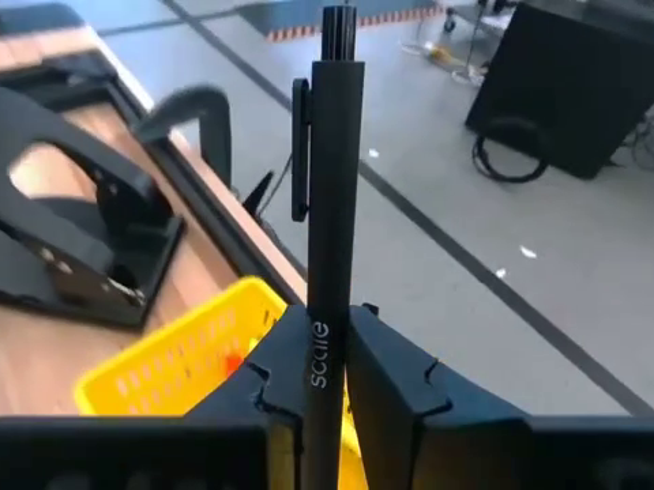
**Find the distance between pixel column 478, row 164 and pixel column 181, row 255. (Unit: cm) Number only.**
184.9

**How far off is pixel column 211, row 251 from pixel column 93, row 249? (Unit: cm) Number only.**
10.0

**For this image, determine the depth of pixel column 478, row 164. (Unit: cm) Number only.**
197.5

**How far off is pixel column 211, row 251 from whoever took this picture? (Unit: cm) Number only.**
33.5

